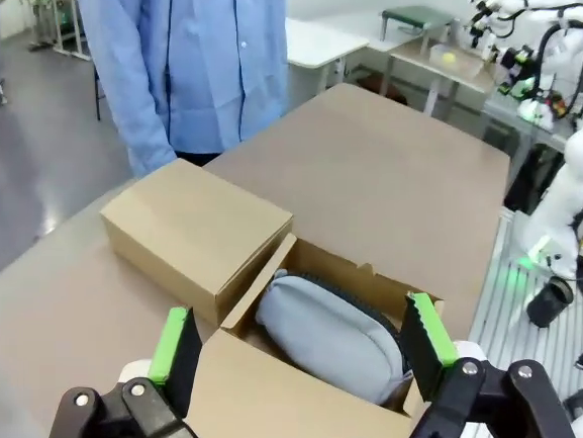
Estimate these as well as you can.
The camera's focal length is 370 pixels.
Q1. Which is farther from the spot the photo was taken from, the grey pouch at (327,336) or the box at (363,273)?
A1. The box.

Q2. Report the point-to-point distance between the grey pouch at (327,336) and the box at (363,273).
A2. 117 mm.

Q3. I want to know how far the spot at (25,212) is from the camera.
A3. 1627 mm.

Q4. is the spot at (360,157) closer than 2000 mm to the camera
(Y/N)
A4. Y.

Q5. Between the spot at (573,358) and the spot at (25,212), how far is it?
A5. 2357 mm.

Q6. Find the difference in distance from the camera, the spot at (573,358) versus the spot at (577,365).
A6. 110 mm.

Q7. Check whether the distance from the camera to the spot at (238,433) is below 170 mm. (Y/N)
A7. N.

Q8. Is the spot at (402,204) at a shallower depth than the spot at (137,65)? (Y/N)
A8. N.

